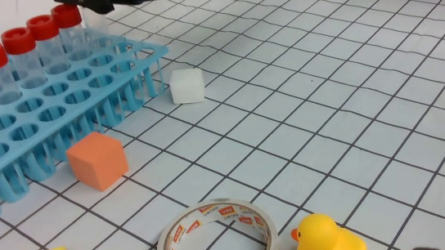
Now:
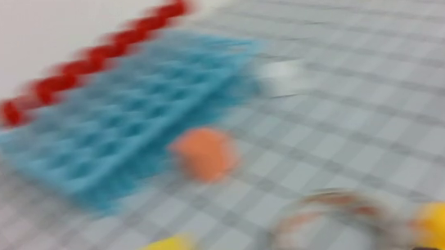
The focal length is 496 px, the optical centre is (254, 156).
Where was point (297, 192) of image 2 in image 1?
[190, 200]
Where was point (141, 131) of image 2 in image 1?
[36, 134]
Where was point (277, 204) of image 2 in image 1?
[171, 212]
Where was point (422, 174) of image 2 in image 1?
[305, 186]
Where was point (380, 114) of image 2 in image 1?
[274, 127]
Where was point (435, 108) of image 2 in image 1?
[323, 124]
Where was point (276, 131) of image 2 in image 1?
[177, 139]
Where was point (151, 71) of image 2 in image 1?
[51, 71]
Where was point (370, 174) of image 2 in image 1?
[260, 185]
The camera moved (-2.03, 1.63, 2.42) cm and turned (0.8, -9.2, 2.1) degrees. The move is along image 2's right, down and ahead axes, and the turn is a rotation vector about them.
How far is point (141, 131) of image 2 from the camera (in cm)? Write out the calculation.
In image 1: (36, 134)
Lens distortion: small
Without the rotation = (36, 134) rotated by (-0.8, 9.2, -2.1) degrees = (125, 148)
Shift in y = 148 - 131 = 17 px
Pixels from centre = 148 - 156 = -8 px
Depth = (focal length · move down - pixels from centre · move ahead) / shift = (496 · 1.63 - (-8) · 2.42) / 17 = (808.48 - (-19.36)) / 17 = 827.84 / 17 = 48.7 cm
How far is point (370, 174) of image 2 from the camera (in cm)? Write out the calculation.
In image 1: (260, 185)
Lens distortion: small
Without the rotation = (260, 185) rotated by (-0.8, 9.2, -2.1) degrees = (342, 191)
Shift in x = 342 - 370 = -28 px
Pixels from centre = 342 - 254 = 88 px
Depth = (focal length · move right - pixels from centre · move ahead) / shift = (496 · (-2.03) - 88 · 2.42) / (-28) = (-1006.88 - 212.96) / (-28) = -1219.84 / (-28) = 43.6 cm
